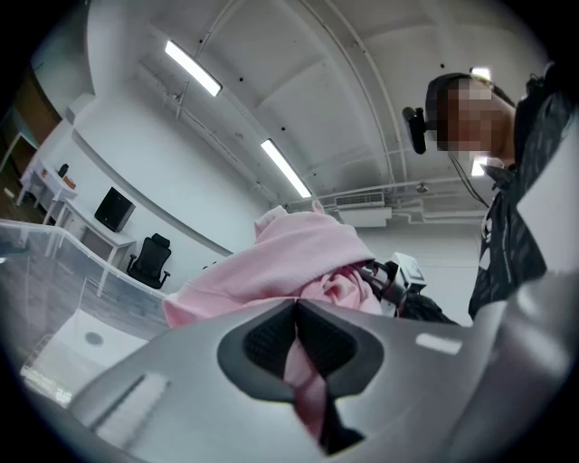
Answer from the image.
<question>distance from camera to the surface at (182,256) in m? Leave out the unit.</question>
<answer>2.13</answer>
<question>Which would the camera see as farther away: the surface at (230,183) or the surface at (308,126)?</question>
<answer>surface at (230,183)</answer>
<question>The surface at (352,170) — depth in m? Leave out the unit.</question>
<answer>2.30</answer>
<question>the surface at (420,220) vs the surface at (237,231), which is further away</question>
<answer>surface at (237,231)</answer>
